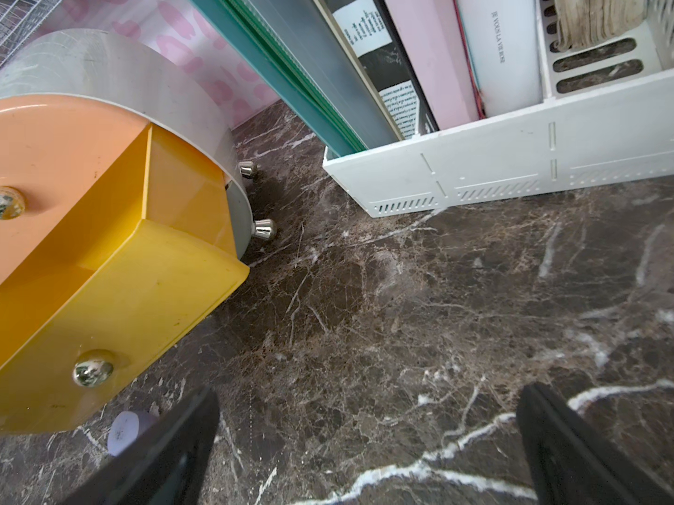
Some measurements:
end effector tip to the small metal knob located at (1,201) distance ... 30 centimetres.
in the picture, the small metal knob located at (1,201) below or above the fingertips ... Above.
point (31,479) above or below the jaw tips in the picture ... Below.
